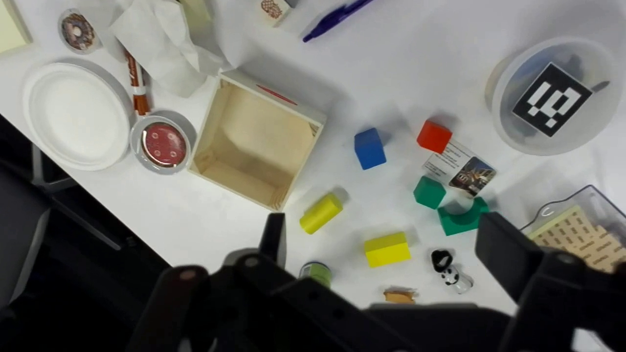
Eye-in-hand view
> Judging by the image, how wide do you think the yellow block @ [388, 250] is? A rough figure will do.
~4 cm
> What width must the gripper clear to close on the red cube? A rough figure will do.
~3 cm
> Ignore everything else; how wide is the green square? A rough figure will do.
~4 cm
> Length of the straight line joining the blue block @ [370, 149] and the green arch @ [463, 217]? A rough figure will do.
~18 cm
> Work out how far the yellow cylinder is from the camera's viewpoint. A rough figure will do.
~49 cm
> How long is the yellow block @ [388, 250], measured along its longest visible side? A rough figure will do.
~6 cm
